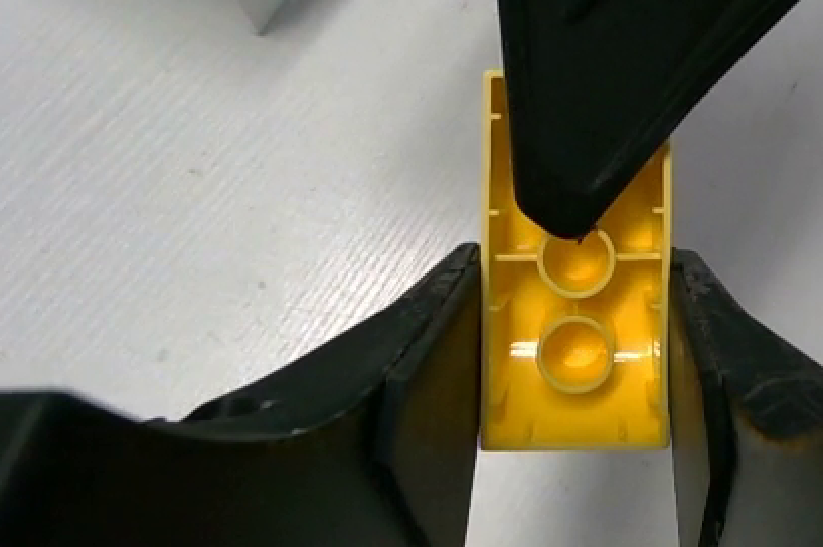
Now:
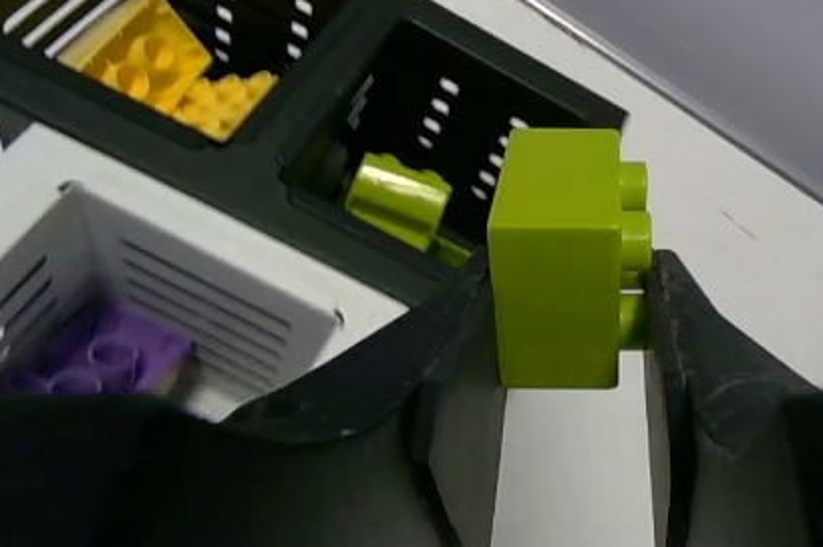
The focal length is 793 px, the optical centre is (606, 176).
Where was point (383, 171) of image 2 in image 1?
out of view
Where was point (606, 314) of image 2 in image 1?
moved
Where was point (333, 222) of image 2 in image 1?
out of view
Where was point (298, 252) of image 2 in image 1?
out of view
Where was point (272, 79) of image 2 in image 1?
out of view
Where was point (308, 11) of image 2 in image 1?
out of view
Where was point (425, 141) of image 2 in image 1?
out of view
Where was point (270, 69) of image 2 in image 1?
out of view
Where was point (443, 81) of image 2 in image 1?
out of view
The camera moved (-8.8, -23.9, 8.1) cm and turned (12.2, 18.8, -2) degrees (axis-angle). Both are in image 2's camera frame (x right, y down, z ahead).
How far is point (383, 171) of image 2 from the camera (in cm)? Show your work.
Same point in image 1: out of view, so can't triangulate
Depth by eye ~ 27.2 cm
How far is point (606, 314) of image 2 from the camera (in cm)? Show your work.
Same point in image 1: it moved, so can't triangulate
Depth by eye ~ 12.2 cm
